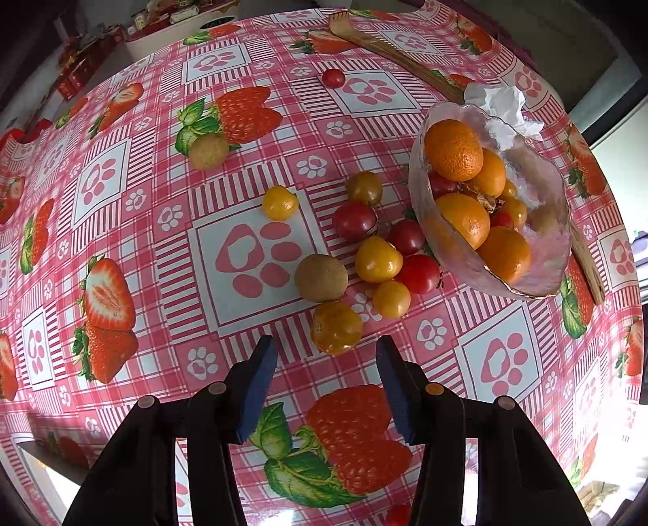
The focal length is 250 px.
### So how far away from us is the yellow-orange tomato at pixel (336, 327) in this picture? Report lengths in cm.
approx. 10.8 cm

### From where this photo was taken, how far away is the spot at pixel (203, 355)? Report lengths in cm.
approx. 12.0 cm

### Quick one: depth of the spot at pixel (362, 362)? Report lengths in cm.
approx. 12.6 cm

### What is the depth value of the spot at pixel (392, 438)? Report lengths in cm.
approx. 11.7 cm

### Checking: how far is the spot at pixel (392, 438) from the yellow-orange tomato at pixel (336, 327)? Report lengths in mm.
approx. 78 mm

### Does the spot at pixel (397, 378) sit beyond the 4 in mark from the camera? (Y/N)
N

